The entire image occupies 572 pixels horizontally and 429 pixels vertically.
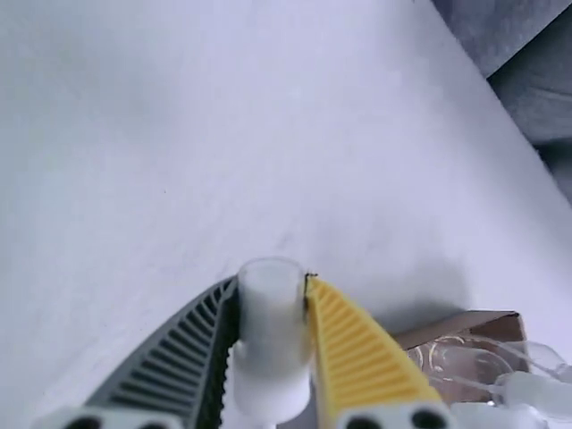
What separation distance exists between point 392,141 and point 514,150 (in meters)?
0.130

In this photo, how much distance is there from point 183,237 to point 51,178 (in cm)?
8.9

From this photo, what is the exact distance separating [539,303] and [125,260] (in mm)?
344

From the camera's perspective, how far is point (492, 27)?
35.7 centimetres

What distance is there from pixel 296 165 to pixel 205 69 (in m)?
0.097

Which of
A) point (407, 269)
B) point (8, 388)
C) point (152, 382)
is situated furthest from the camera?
point (407, 269)

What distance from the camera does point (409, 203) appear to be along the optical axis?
1.092 feet

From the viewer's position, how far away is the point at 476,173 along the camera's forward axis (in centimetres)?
36.0

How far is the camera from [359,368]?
0.090m

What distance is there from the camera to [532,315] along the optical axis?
0.352 meters

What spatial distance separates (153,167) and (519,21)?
0.321m

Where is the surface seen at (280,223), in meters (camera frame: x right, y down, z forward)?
(-0.005, 0.004, 0.295)

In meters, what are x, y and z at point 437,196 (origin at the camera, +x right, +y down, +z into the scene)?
(0.128, -0.018, 0.343)

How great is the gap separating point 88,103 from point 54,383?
17.6cm

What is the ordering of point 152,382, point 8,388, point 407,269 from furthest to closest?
point 407,269 → point 8,388 → point 152,382

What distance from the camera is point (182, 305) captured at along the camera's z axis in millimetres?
264

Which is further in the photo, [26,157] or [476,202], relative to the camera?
[476,202]

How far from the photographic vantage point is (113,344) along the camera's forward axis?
0.250 meters

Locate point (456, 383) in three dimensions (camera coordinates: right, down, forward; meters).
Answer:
(0.131, 0.128, 0.313)

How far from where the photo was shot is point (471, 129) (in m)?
0.366

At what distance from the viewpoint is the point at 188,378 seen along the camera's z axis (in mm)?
86

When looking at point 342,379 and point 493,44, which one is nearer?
point 342,379
